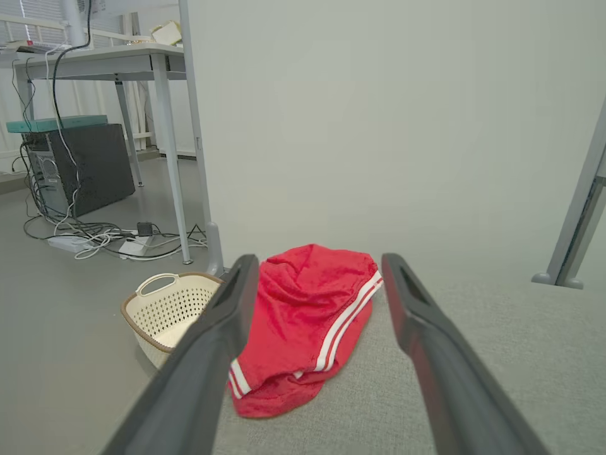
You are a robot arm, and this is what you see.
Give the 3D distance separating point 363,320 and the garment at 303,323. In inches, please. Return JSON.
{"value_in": 2.9}
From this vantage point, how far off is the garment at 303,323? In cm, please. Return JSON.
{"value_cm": 32.3}
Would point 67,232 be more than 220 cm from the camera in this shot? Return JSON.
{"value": false}
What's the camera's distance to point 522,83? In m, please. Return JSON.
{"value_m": 0.618}
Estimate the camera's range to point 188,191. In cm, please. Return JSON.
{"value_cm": 221.0}
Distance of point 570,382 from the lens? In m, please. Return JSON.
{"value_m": 0.262}
